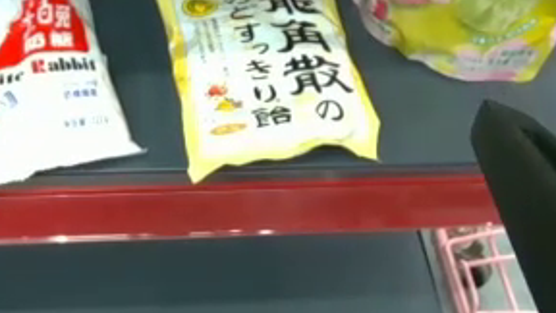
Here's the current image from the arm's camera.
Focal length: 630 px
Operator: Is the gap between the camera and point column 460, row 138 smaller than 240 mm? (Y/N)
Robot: N
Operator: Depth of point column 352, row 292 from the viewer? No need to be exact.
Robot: 654 mm
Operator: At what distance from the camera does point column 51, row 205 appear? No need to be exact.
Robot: 325 mm
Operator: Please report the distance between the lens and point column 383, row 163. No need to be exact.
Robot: 367 mm
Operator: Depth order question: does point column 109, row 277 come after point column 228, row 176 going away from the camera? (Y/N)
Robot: Y
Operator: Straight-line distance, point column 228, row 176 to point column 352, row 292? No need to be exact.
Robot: 353 mm
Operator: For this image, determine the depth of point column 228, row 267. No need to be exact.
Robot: 651 mm
